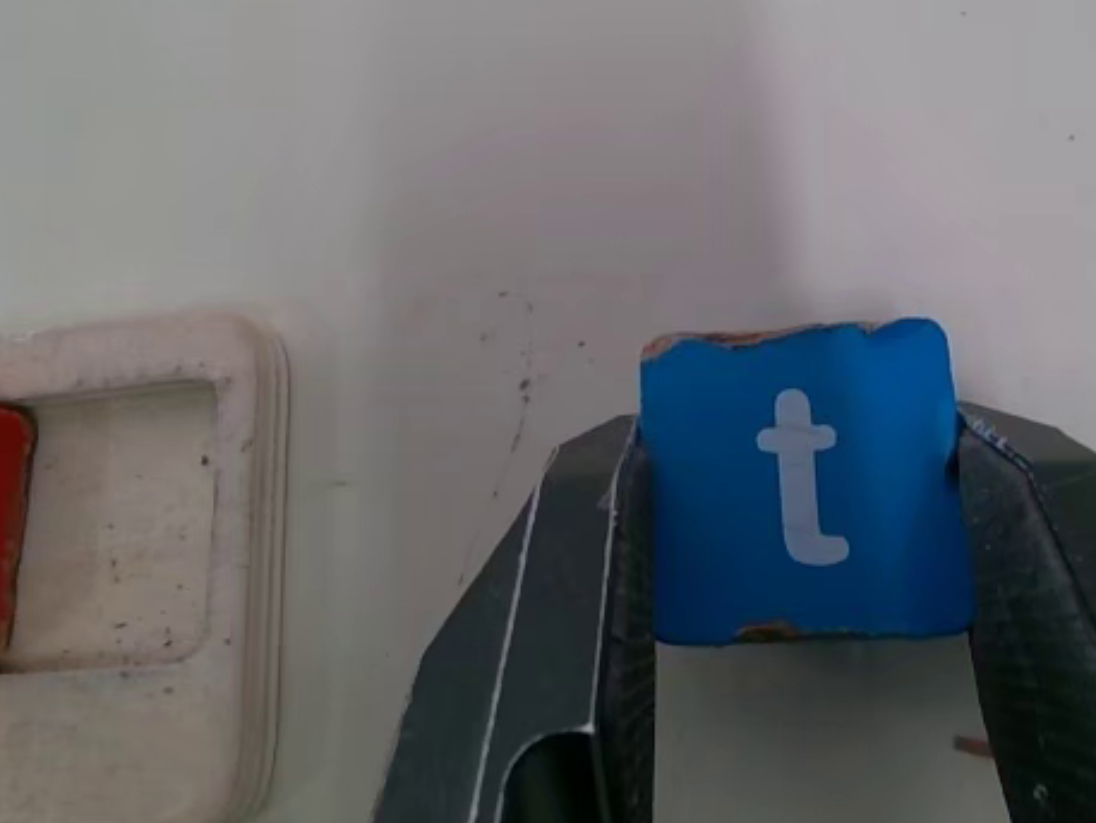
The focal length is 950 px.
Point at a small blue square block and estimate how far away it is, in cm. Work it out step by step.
Pixel: (799, 447)
Opposite edges: (794, 332), (815, 634)
Apparent size = sqrt((815 - 794)**2 + (634 - 332)**2) = 303 px
Actual size ~ 2.9 cm
Distance from the camera = focal length * actual size / apparent size = 950 * 2.9 / 303 = 9.1 cm
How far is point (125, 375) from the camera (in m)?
0.12
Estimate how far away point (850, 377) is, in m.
0.09
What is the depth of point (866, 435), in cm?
9.1
